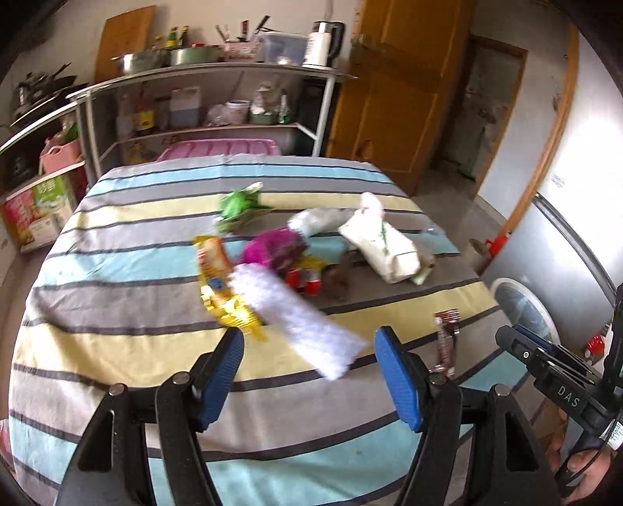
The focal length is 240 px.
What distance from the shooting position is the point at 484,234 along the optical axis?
1.560 meters

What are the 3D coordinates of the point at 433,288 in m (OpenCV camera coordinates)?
(0.143, 0.023, 0.246)

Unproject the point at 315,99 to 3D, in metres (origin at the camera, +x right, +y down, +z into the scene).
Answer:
(0.041, -0.880, 1.031)

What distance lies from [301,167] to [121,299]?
355 mm

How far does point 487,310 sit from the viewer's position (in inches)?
9.27

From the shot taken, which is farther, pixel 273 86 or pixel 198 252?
pixel 273 86

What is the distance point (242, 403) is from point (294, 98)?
4.659ft

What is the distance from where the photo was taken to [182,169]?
13.56 inches

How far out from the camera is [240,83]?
96.3 cm

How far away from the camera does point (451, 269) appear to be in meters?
0.278

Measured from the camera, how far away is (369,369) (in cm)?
17.0

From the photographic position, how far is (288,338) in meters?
0.158

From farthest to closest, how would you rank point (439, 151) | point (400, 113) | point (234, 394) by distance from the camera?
point (439, 151) → point (400, 113) → point (234, 394)

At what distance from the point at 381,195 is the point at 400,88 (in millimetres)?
1086

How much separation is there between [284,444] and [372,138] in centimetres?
137.7

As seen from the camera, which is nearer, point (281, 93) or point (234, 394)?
point (234, 394)

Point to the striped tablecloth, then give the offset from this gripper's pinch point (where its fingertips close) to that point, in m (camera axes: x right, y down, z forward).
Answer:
(116, 272), offset (-0.192, -0.030, 0.053)

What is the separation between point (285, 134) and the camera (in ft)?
3.949
